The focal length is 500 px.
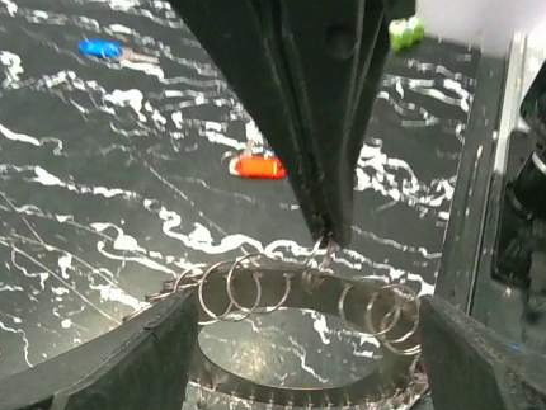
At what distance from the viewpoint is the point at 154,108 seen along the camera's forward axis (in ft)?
1.75

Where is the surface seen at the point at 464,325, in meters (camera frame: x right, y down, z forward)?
(0.043, 0.027, 0.107)

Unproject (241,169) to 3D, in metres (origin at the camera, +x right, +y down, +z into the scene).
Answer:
(-0.028, -0.033, 0.476)

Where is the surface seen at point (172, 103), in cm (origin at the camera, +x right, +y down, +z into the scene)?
(-10.4, -10.5, 53.9)

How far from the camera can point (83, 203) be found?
450 millimetres

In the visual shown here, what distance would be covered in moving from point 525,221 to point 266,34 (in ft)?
1.28

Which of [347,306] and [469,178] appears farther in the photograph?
[469,178]

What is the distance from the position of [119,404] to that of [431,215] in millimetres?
395

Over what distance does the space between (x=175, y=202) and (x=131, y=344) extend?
35.5 cm

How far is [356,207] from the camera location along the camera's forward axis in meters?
0.45

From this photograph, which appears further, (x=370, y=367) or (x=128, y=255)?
(x=128, y=255)

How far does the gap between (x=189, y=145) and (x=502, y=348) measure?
1.423 feet

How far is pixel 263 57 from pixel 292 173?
0.04m

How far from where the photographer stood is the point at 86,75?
22.28 inches

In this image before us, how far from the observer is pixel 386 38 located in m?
0.17

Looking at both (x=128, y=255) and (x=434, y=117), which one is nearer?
(x=128, y=255)

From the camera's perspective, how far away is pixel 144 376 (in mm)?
109

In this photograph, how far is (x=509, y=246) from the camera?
42.2 cm

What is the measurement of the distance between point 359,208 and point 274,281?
28.4 centimetres

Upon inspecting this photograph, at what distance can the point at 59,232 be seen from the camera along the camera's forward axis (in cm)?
42.9

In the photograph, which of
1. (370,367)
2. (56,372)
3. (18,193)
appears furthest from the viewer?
(18,193)

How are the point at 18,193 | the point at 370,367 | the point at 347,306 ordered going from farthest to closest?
the point at 18,193, the point at 370,367, the point at 347,306

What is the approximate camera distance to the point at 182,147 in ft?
1.63
